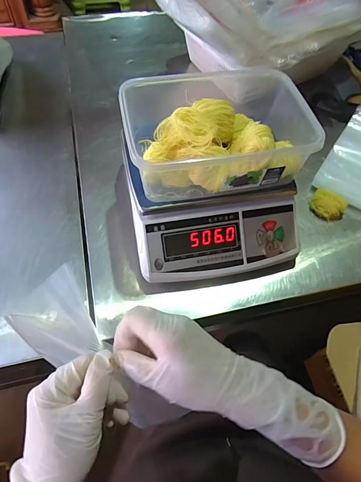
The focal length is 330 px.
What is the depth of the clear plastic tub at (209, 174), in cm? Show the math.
Edge pixels: (126, 144), (320, 125)
True span ~ 30.4 cm
Span in pixels = sqrt((320 - 126)**2 + (144 - 125)**2) = 195 px
Depth = focal length * true span / span in pixels = 330 * 30.4 / 195 = 51.4 cm
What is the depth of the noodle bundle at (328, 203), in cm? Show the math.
Edge pixels: (310, 198), (344, 213)
True span ~ 7.2 cm
Span in pixels = sqrt((344 - 310)**2 + (213 - 198)**2) = 37 px
Depth = focal length * true span / span in pixels = 330 * 7.2 / 37 = 64.2 cm
